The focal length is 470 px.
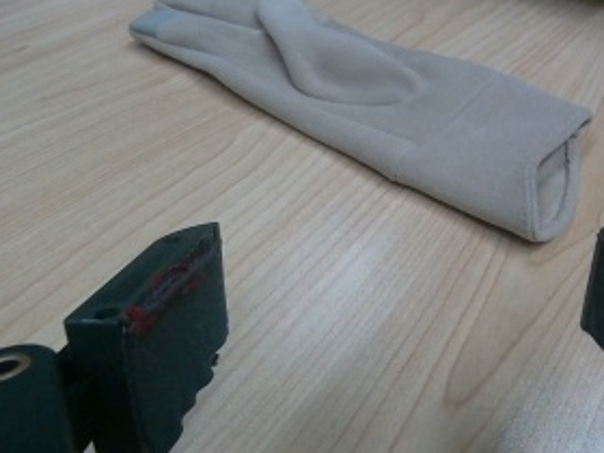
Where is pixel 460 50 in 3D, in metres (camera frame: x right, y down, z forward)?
(0.088, -0.097, 0.252)

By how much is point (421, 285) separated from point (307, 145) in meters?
0.085

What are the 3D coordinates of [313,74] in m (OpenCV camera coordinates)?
(0.006, -0.073, 0.226)

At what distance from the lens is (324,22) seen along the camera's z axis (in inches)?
10.38

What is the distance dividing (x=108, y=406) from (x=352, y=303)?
8.6 cm

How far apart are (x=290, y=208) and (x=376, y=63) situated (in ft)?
0.303

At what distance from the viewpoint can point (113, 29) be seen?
0.290 metres

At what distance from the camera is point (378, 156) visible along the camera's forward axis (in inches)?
7.37

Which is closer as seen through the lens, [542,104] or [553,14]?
[542,104]

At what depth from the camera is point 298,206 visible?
175mm

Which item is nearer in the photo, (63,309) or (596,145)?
(63,309)

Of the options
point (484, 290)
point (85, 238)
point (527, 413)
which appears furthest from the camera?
point (85, 238)

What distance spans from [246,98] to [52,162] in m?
0.085

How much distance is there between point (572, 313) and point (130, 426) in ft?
0.408

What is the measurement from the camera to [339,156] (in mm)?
194

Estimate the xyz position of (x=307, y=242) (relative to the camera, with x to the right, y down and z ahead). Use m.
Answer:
(0.002, 0.006, 0.163)

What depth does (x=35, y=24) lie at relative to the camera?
0.981ft

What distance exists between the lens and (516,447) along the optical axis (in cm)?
10.9

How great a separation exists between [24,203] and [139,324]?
0.470 ft

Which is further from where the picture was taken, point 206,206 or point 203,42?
point 203,42

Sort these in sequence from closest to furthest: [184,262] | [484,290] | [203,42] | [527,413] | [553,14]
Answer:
1. [184,262]
2. [527,413]
3. [484,290]
4. [203,42]
5. [553,14]

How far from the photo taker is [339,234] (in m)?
0.164

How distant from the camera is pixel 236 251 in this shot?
6.38 inches
